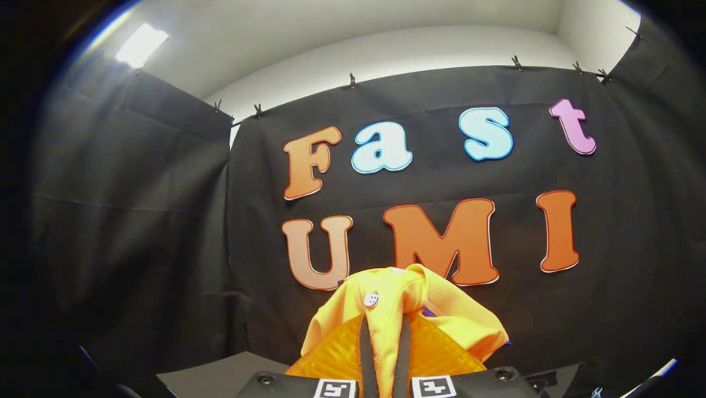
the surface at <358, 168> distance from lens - 99.6 cm
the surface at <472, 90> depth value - 90.7 cm
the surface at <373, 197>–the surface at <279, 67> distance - 231.5 cm
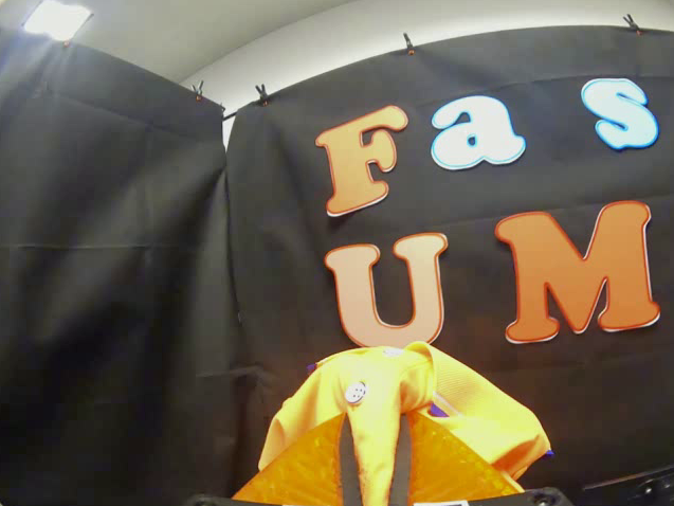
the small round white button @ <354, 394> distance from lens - 12.8 cm
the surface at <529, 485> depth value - 59.1 cm
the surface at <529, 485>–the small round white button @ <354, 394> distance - 90.7 cm
